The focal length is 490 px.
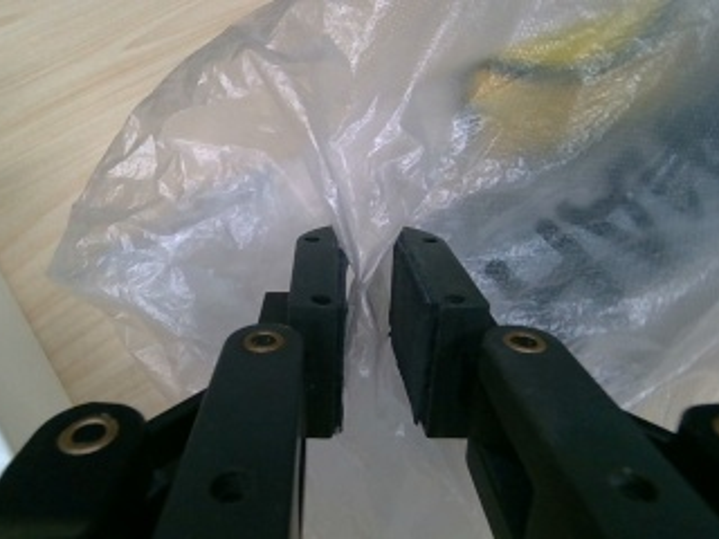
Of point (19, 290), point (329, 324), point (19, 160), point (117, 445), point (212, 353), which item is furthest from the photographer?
point (19, 160)

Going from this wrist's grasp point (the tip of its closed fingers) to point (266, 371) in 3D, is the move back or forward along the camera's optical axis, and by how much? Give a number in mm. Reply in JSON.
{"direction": "back", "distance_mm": 44}

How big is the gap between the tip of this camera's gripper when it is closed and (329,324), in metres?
0.03

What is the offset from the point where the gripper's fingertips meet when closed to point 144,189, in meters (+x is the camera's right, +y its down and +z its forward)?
(-0.081, -0.031, 0.060)

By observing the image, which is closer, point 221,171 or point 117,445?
point 117,445

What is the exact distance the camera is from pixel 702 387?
6.77 inches

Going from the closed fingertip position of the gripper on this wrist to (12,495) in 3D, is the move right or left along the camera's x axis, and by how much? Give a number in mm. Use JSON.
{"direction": "left", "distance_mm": 40}

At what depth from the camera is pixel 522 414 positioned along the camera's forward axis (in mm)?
62

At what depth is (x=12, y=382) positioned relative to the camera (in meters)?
0.10

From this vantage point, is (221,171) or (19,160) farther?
(19,160)

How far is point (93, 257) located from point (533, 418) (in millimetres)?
160

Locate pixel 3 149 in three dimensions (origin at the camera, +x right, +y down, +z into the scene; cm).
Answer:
(-15.9, -5.4, 20.8)

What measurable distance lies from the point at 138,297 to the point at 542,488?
14.4 cm

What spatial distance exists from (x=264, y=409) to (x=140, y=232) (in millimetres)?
128

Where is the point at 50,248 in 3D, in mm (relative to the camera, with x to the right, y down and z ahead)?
(-124, -9, 189)

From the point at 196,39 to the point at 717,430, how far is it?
260mm

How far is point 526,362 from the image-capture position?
0.234ft

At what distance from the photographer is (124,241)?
16.6 cm

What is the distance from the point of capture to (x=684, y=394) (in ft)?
0.56

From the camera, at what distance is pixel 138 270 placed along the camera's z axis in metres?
0.16

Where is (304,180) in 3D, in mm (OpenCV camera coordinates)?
(-19, -30, 164)

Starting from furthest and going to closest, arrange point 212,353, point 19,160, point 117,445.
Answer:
1. point 19,160
2. point 212,353
3. point 117,445

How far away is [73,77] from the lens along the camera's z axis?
228mm

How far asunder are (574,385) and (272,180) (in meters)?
0.12

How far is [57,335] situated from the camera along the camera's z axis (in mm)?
174

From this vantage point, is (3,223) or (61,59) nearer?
(3,223)

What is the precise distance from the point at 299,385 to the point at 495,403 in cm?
2.8
